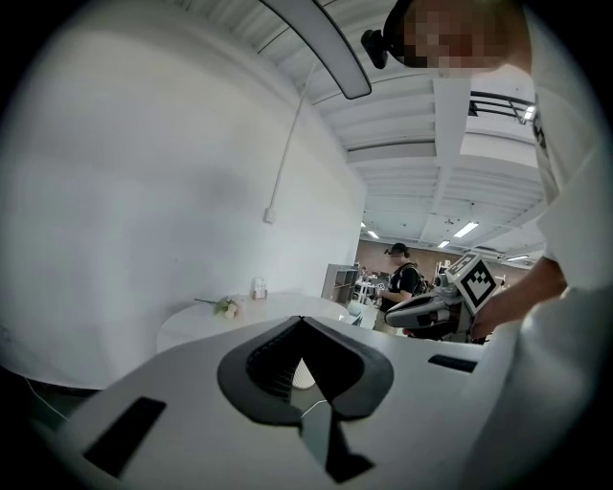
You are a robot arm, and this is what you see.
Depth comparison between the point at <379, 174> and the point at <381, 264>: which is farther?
The point at <381, 264>
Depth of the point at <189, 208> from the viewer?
1.9 feet
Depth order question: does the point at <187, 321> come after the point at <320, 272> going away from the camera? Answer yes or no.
No
